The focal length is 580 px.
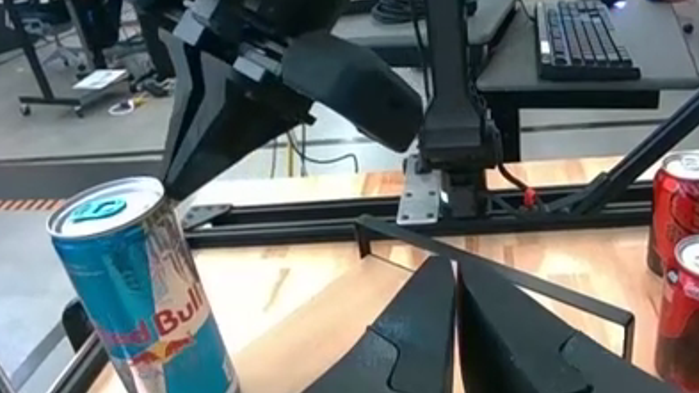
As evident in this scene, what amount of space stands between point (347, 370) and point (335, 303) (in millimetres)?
567

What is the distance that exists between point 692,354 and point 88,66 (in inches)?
186.25

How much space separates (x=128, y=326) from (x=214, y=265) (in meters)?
0.47

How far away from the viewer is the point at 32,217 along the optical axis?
287.0cm

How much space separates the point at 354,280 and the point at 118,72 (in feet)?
13.42

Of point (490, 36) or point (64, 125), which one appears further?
point (64, 125)

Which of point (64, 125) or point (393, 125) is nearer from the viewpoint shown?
point (393, 125)

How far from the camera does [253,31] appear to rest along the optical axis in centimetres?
26.2

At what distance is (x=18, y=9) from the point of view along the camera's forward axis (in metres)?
3.82

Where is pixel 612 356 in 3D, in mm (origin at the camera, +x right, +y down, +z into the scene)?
(31, 19, 65)

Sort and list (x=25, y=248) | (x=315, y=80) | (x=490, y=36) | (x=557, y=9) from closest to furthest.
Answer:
1. (x=315, y=80)
2. (x=490, y=36)
3. (x=557, y=9)
4. (x=25, y=248)

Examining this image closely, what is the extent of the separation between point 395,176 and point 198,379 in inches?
22.90

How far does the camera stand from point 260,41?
0.26 meters

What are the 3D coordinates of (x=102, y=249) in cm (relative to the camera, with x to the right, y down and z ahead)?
(-10.3, 2.2, 25.3)

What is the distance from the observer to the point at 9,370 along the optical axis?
1938 millimetres

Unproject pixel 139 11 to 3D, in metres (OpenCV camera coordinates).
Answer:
(-0.108, -0.096, 0.306)

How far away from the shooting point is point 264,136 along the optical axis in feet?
0.96

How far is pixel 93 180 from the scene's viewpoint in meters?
3.13

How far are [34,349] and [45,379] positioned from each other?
18.2 cm

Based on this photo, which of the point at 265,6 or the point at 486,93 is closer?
the point at 265,6

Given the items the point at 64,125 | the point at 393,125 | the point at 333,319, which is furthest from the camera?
the point at 64,125

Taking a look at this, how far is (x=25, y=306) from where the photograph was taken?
2238mm

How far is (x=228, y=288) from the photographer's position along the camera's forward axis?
0.68 metres
